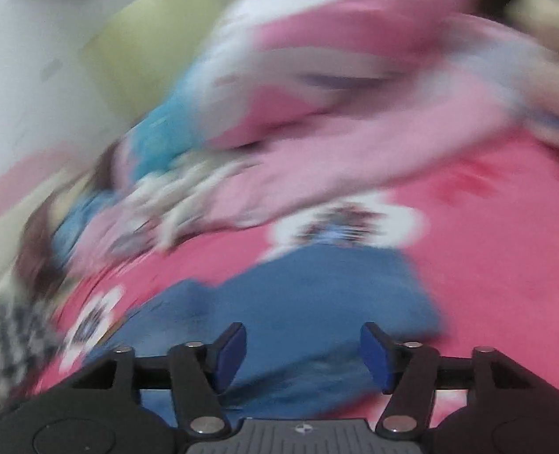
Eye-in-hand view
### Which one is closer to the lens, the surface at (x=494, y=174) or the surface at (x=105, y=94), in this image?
Going with the surface at (x=494, y=174).

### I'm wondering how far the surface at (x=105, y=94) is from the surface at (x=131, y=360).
The distance is about 252.9cm.

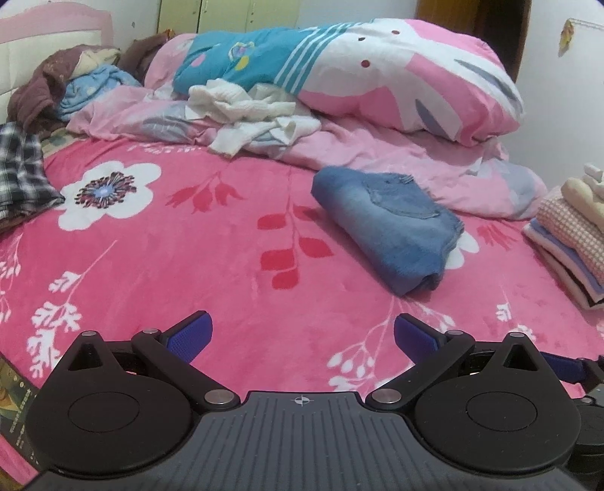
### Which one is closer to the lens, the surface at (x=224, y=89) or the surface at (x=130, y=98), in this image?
Going with the surface at (x=224, y=89).

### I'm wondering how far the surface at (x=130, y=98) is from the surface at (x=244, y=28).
The distance is about 136.1cm.

